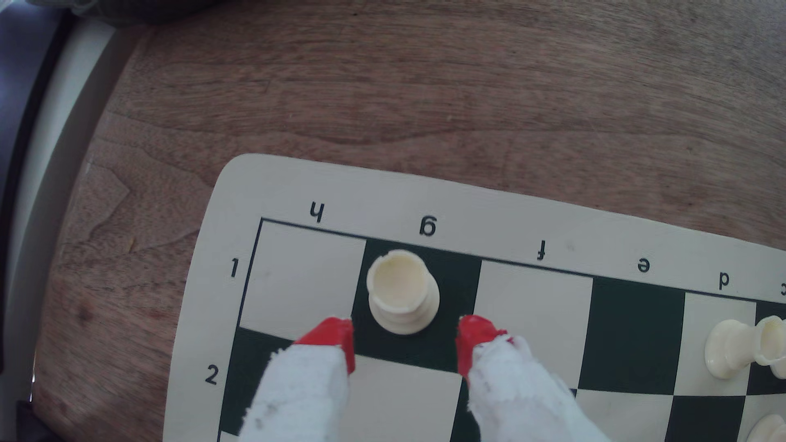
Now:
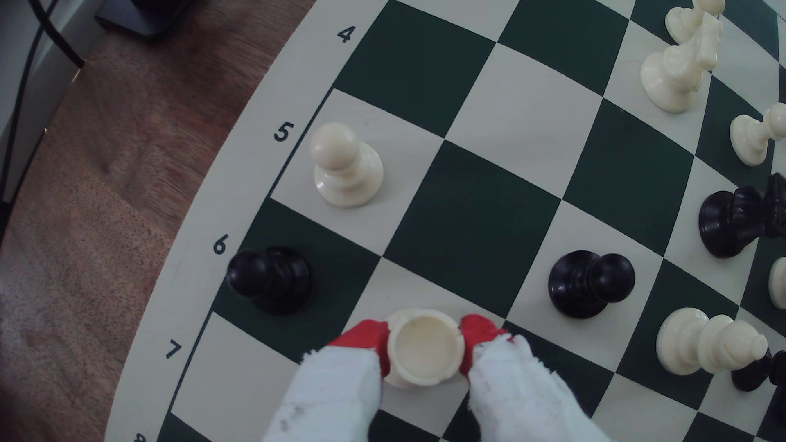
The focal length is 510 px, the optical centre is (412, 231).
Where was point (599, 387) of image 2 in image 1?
out of view
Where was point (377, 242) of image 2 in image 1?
out of view
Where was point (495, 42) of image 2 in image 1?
out of view
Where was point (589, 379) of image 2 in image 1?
out of view
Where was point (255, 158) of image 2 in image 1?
out of view
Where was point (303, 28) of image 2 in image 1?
out of view
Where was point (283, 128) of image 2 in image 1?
out of view
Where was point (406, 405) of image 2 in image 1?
out of view
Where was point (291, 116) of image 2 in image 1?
out of view
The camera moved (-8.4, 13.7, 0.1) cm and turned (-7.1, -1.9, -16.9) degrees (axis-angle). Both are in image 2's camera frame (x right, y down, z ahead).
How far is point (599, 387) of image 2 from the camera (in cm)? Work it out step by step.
Match in image 1: out of view, so can't triangulate
Depth by eye ≈ 13.0 cm
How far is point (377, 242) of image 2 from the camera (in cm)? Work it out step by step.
Match in image 1: out of view, so can't triangulate
Depth by eye ≈ 13.7 cm
